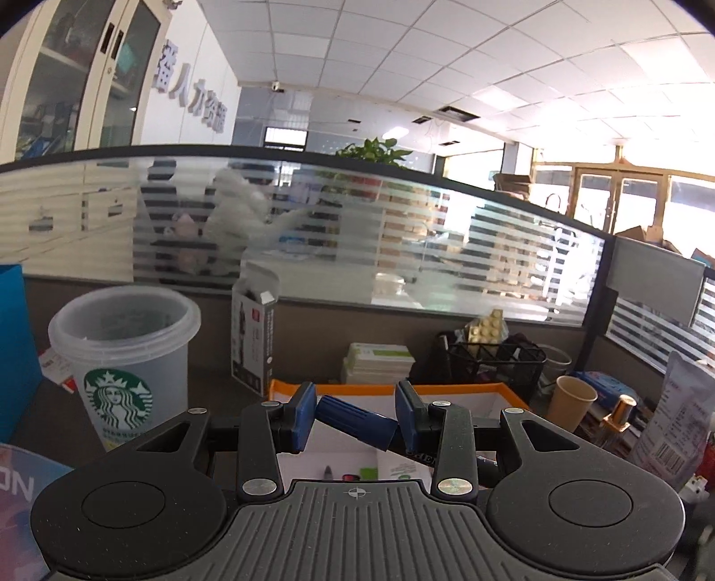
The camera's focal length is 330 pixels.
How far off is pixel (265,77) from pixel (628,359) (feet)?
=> ~15.7ft.
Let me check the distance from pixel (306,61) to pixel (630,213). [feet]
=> ~14.4ft.
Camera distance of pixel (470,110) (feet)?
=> ~12.8ft.
